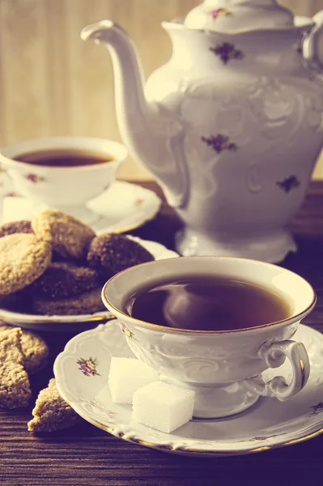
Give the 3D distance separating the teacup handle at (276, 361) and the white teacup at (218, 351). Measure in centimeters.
2.8 cm
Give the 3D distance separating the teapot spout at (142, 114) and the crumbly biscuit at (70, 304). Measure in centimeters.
16.2 cm
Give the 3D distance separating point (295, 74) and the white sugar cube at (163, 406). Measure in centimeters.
30.3 cm
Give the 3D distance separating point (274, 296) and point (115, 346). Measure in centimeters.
8.8 cm
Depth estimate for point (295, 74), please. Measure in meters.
0.716 m
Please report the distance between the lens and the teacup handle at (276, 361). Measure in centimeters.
50.0 cm
